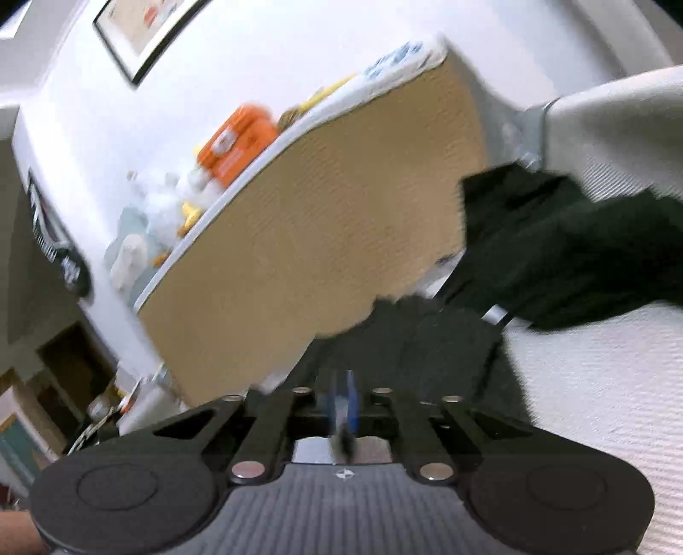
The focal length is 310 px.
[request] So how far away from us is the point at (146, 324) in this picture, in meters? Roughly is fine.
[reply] Roughly 0.96 meters from the viewpoint.
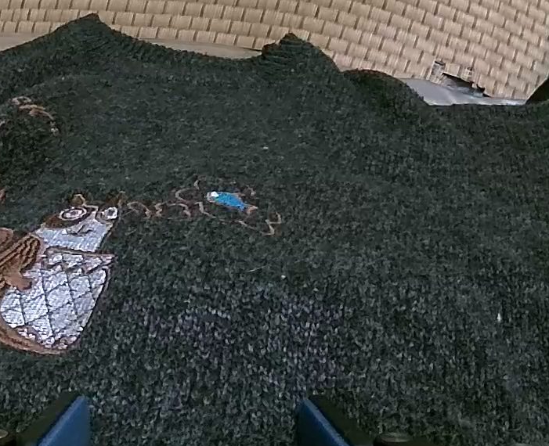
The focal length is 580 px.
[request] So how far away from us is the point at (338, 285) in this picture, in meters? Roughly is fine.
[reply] Roughly 0.20 meters from the viewpoint.
